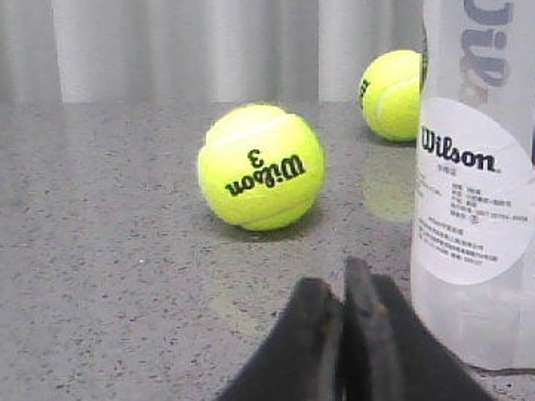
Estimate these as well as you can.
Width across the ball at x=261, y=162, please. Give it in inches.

2.6

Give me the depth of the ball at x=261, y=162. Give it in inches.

14.3

